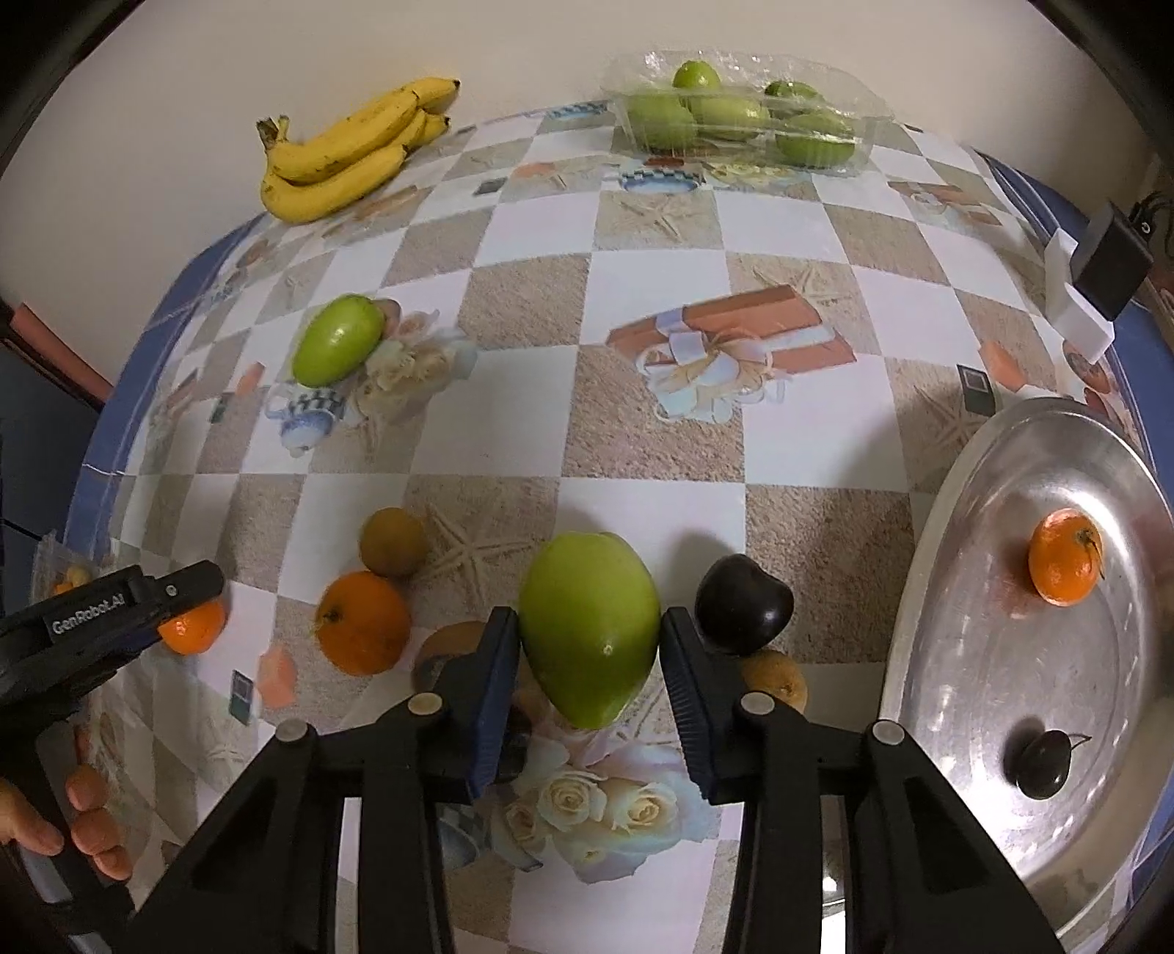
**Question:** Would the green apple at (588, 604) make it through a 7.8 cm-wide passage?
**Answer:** yes

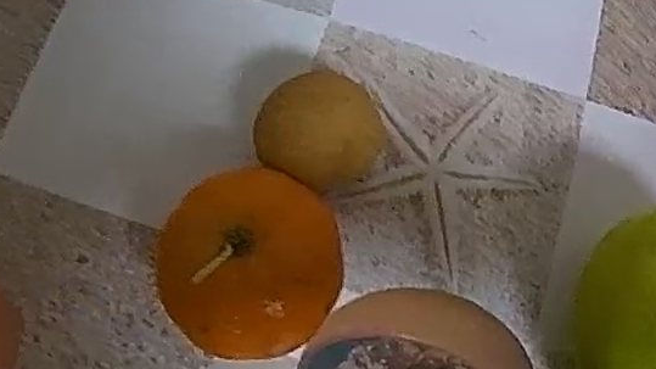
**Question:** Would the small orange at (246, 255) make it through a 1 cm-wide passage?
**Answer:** no

